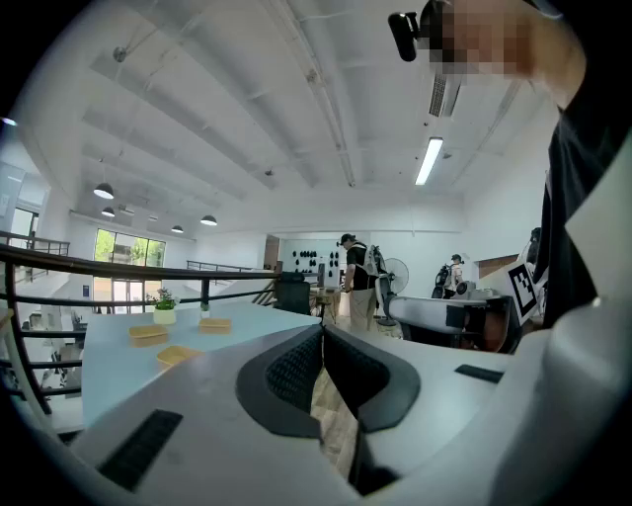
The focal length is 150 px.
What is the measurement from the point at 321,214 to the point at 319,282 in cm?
182.1

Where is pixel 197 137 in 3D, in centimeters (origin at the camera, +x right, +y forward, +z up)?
(-263.3, 222.9, 248.5)

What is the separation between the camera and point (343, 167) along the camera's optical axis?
119.96 inches

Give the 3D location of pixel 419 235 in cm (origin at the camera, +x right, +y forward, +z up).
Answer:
(238.2, 317.4, 38.9)

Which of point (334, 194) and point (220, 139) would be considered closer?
point (220, 139)

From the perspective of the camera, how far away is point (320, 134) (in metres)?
2.442

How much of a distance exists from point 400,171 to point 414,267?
7.403ft

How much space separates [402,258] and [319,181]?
3.093m

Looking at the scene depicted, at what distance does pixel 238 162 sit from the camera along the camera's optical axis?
321.5cm

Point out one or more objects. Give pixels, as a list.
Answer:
- containers (177, 354)

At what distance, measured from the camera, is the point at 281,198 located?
4512 millimetres

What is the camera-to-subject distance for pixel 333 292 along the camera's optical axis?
254.9cm

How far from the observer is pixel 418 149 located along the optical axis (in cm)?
221.2

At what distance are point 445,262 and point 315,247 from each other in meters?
4.397

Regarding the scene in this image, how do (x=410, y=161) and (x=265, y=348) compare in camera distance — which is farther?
(x=410, y=161)

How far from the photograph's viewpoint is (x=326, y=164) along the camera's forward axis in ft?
10.867

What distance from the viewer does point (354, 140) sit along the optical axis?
2308 mm

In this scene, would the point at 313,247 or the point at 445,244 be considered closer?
the point at 445,244
